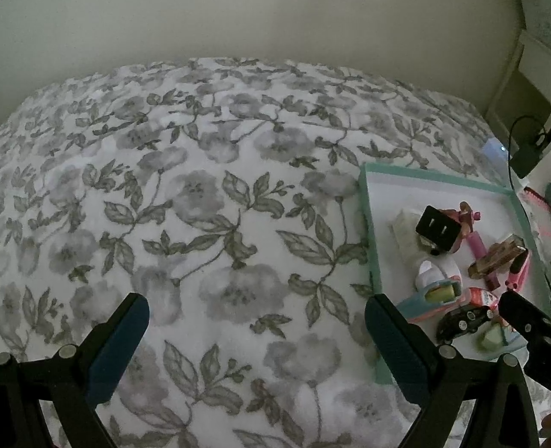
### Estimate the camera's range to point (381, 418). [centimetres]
17.2 centimetres.

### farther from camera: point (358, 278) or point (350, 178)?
Point (350, 178).

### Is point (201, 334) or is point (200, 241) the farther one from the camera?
Point (200, 241).

